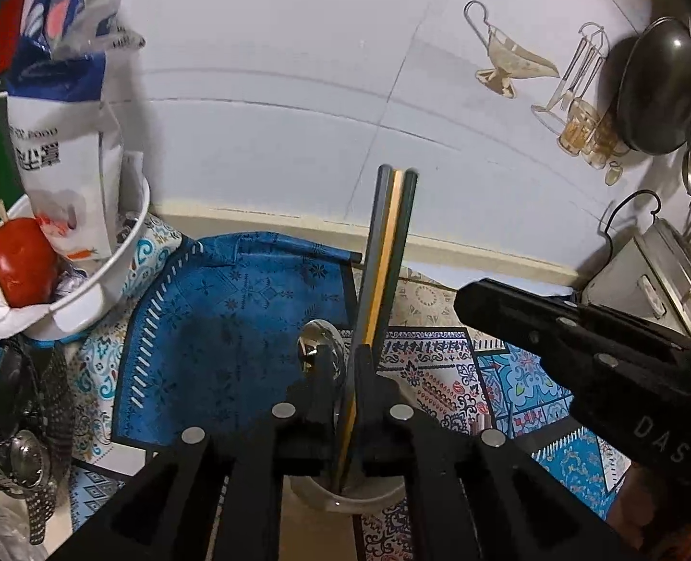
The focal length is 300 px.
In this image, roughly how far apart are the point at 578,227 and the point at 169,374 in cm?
61.2

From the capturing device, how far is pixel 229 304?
11.25 inches

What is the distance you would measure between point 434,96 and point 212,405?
0.34m

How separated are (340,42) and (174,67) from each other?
0.484 ft

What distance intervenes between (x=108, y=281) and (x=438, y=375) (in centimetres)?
32.4

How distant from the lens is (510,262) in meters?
0.42

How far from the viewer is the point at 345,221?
13.67 inches

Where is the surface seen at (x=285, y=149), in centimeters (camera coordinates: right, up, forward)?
(-5.9, 12.8, 26.5)

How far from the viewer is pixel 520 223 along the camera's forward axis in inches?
14.73

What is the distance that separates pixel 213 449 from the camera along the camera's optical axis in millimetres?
64

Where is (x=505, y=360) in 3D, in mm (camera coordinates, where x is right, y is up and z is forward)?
(211, -106, 339)

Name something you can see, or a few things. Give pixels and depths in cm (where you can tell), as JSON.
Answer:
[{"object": "red fruit", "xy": [20, 268]}, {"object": "metal box", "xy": [645, 278]}, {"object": "metal spoon", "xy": [316, 340]}, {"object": "wristwatch", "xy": [25, 460]}, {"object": "pale cup", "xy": [347, 504], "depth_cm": 12.4}, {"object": "dark pan", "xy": [659, 86]}]

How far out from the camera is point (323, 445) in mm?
70

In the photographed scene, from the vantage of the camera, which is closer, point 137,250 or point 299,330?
point 137,250

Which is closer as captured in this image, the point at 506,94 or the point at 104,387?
the point at 104,387

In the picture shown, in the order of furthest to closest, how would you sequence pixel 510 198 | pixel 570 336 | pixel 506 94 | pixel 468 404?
pixel 510 198 → pixel 468 404 → pixel 506 94 → pixel 570 336

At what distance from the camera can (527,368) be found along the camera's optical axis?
33.6cm

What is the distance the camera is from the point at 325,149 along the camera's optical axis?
270mm
